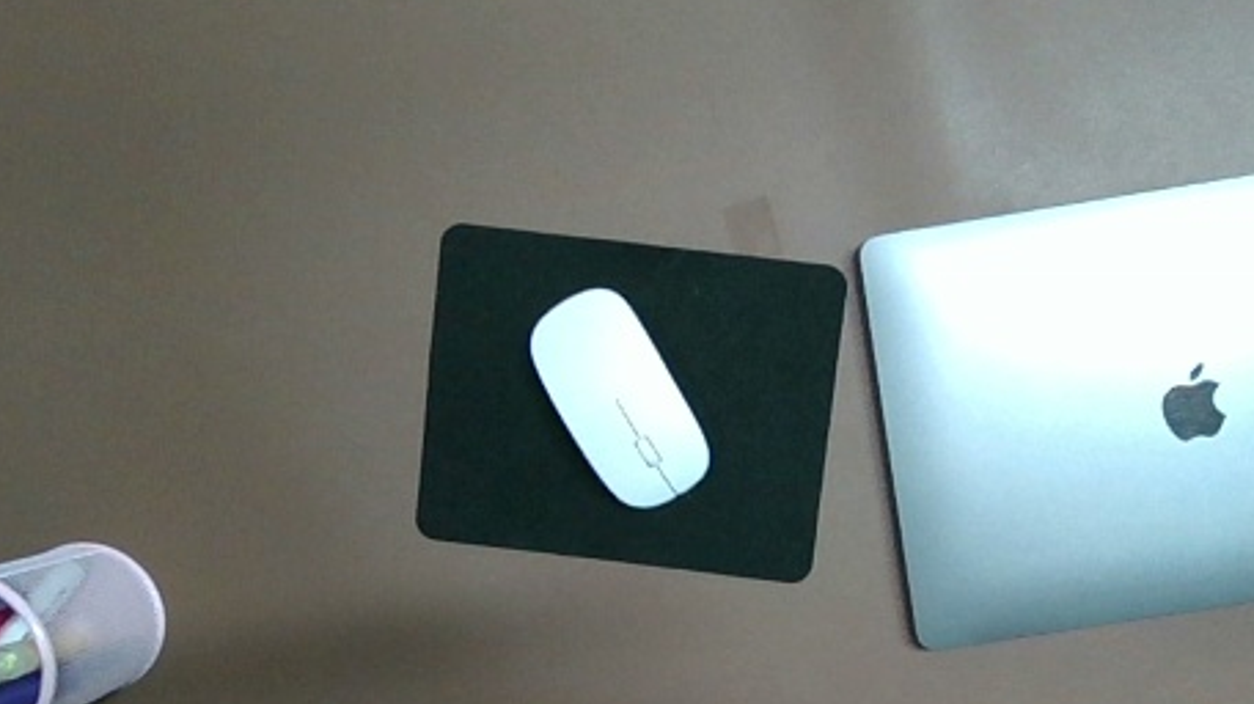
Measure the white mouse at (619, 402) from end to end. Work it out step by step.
Real size ≈ 11.0 cm
Endpoints: (562, 301), (673, 497)
Size in pixels = √((673 − 562)² + (497 − 301)²) = 225 px
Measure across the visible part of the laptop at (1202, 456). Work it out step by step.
Real size ≈ 20.7 cm
Endpoints: (1162, 193), (1225, 603)
Size in pixels = √((1225 − 1162)² + (603 − 193)²) = 415 px
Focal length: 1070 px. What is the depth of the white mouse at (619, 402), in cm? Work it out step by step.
Distance = focal length × real size ÷ size in pixels = 1070 × 11.0 ÷ 225 = 52.3 cm
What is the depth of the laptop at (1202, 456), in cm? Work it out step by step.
Distance = focal length × real size ÷ size in pixels = 1070 × 20.7 ÷ 415 = 53.4 cm
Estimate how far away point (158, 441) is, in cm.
55.0
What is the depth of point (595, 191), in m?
0.530
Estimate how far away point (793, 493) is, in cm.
54.5
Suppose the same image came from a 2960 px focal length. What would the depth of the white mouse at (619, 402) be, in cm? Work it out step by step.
Distance = focal length × real size ÷ size in pixels = 2960 × 11.0 ÷ 225 = 144.7 cm
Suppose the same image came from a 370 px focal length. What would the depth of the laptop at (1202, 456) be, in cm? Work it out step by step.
Distance = focal length × real size ÷ size in pixels = 370 × 20.7 ÷ 415 = 18.5 cm
